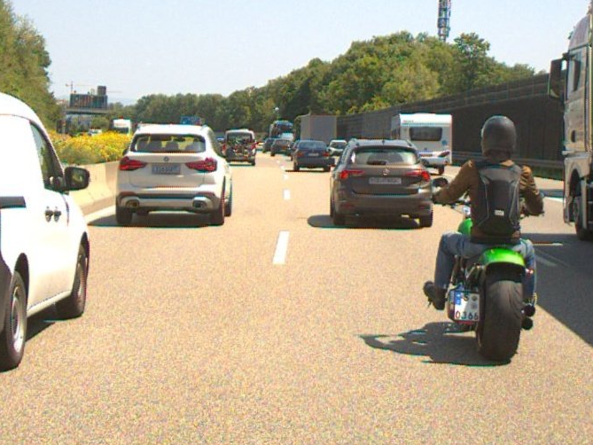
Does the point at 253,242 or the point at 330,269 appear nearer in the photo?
the point at 330,269

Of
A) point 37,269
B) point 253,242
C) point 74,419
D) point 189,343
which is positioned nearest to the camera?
point 74,419

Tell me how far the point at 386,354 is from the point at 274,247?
9852mm

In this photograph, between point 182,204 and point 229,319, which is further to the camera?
point 182,204

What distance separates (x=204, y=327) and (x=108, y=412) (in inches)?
141

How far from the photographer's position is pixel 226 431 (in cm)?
756

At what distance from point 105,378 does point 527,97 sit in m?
71.0

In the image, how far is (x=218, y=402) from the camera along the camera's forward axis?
8.41 metres

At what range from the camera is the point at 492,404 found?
8.47 metres

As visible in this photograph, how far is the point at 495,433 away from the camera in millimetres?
7671

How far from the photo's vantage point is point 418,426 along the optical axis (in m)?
7.77

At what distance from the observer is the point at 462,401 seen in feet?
28.6

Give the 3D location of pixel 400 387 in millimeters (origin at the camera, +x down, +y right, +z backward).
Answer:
(995, 655, -9195)

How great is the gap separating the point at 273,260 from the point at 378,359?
800cm

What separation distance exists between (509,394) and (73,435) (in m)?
2.70

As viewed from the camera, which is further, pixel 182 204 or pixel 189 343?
pixel 182 204

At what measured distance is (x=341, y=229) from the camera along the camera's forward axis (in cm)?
2432

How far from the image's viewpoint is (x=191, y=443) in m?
7.32

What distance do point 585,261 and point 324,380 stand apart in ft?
33.3

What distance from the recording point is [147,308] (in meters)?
12.9

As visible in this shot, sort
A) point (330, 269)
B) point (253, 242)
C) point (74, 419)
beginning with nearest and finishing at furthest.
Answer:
point (74, 419), point (330, 269), point (253, 242)

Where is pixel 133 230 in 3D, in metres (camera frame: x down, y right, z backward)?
(0.12, -2.69, -23.51)

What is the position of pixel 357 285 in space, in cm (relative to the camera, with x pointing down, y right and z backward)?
(63, 64, -1518)
